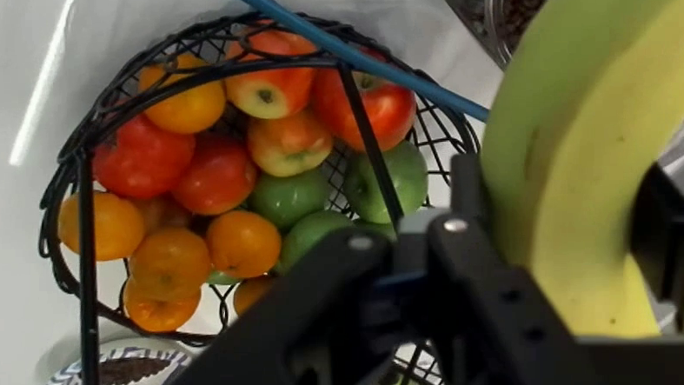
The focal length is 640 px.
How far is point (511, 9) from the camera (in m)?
0.435
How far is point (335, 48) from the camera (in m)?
0.350
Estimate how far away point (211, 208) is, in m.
0.473
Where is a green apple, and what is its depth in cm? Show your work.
Position in the image: (287, 197)
Edges: (257, 212), (322, 173)
Apparent span = √((322 - 257)² + (212 - 173)²) = 76 px
Actual span ≈ 5.9 cm
Distance from the camera = focal length · actual span / apparent span = 640 · 5.9 / 76 = 49.7 cm
